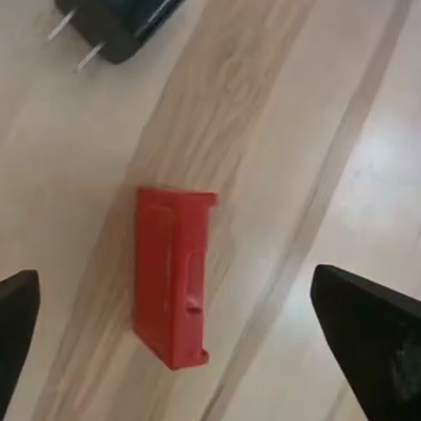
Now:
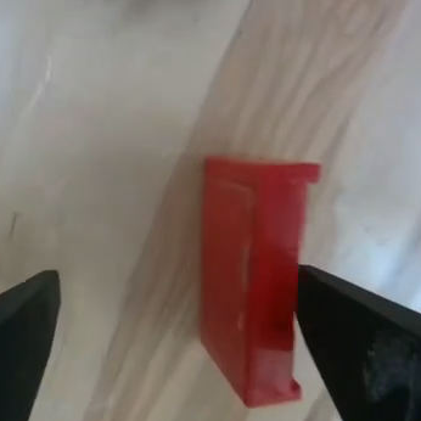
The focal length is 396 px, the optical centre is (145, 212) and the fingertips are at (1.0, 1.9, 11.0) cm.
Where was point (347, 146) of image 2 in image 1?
[238, 182]
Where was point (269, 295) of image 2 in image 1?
[186, 288]
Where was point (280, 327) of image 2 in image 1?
[194, 311]
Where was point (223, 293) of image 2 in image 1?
[152, 288]
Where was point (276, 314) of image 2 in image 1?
[192, 301]
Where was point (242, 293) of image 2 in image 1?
[167, 286]
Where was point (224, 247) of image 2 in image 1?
[153, 253]
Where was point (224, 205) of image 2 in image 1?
[152, 222]
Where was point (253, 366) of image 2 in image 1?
[175, 339]
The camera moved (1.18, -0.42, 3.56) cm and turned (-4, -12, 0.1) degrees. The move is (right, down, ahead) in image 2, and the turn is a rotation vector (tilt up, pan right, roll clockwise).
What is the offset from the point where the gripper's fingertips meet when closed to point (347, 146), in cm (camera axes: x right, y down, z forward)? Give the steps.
Same point in image 1: (238, 182)
Lens distortion: small, but the point shifts too little to triangulate reliably
Estimated depth ≈ 12.9 cm
Right of the camera = (x − centre x) × depth / focal length = (347 − 145) × 12.9 / 396 = 6.6 cm
Down from the camera = (y − centre y) × depth / focal length = (146 − 212) × 12.9 / 396 = -2.1 cm
Offset = (right, down, depth) − fingertips = (6.6, -2.1, 12.9) − (1.0, 1.9, 11.0) = (5.6, -4.0, 1.9) cm
Between the fingers? no
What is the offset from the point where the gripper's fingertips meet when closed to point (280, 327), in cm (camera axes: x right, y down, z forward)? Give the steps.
Same point in image 1: (194, 311)
Lens distortion: small
Without the rotation = (194, 311) rotated by (4, 12, -0.1) degrees = (280, 286)
Parallax in y = 286 − 327 = -41 px
Pixels from centre = 286 − 212 = 74 px
Depth = (focal length × move down − pixels from centre × move ahead) / parallax = (396 × (-0.42) − 74 × 3.56) / (-41) = (-166.32 − 263.44) / (-41) = -429.76 / (-41) = 10.5 cm
Right of the camera = (x − centre x) × depth / focal length = (280 − 145) × 10.5 / 396 = 3.6 cm
Down from the camera = (y − centre y) × depth / focal length = (327 − 212) × 10.5 / 396 = 3.0 cm
Offset = (right, down, depth) − fingertips = (3.6, 3.0, 10.5) − (1.0, 1.9, 11.0) = (2.6, 1.1, -0.5) cm
Between the fingers? maybe
